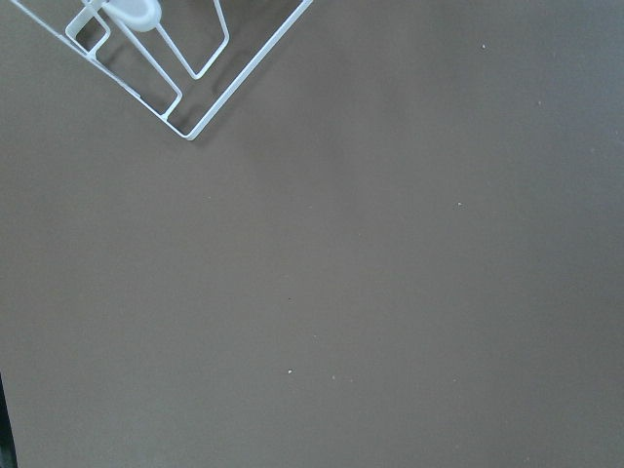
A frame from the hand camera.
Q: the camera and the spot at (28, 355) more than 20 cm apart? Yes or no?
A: yes
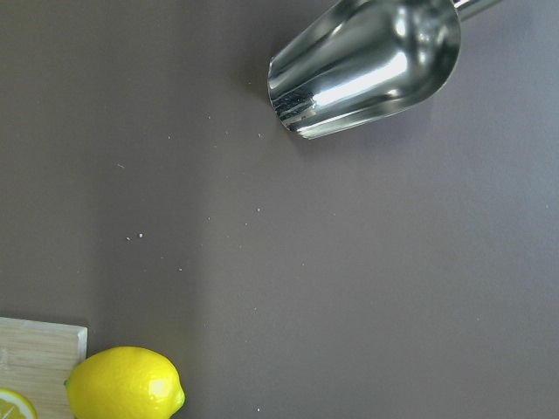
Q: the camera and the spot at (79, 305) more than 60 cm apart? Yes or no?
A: no
